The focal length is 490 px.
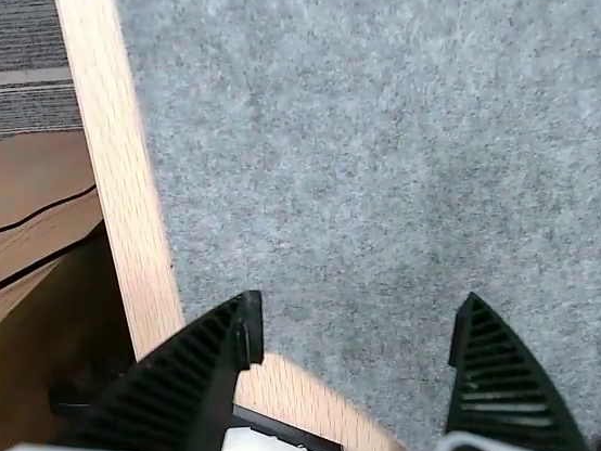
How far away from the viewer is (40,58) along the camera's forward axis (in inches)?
34.29

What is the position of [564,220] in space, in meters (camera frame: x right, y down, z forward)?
(0.101, -0.002, 0.193)

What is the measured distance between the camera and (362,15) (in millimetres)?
163

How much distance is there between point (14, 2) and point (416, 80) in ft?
3.00

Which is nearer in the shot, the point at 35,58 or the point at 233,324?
the point at 233,324

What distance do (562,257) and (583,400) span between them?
7.6 cm

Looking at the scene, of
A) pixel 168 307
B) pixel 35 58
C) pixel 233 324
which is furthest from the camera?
pixel 35 58

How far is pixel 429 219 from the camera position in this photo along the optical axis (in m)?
0.19

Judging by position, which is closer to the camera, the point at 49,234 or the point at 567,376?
the point at 567,376

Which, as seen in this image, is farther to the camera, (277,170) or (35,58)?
(35,58)

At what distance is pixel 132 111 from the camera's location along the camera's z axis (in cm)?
17.1

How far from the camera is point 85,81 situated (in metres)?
0.17

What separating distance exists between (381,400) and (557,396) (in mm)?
142

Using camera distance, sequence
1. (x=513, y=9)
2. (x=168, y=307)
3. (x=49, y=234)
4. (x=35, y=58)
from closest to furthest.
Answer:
(x=513, y=9) → (x=168, y=307) → (x=49, y=234) → (x=35, y=58)

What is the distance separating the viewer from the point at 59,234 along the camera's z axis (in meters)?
0.40

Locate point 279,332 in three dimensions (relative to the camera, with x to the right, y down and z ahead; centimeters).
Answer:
(-0.9, 4.5, 20.7)

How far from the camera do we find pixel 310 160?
0.18 m

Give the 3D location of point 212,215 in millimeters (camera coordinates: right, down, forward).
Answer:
(-34, -4, 186)

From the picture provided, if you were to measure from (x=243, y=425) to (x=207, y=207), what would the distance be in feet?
0.35

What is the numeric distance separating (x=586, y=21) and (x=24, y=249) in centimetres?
38.3

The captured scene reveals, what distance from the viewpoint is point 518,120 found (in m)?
0.18

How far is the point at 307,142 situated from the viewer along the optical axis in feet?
0.58

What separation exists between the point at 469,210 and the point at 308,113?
72 millimetres
